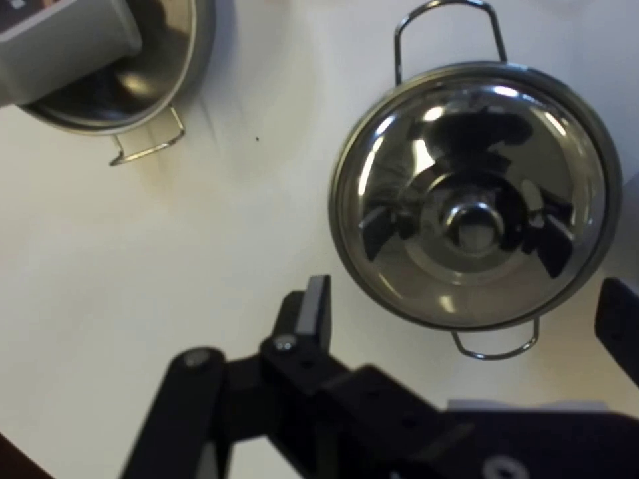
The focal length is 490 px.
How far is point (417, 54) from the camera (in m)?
0.212
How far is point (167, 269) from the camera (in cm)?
26.9
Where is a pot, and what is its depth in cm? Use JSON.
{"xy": [117, 98], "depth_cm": 21.6}
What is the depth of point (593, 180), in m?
0.151
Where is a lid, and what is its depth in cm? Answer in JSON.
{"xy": [478, 178], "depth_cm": 14.8}
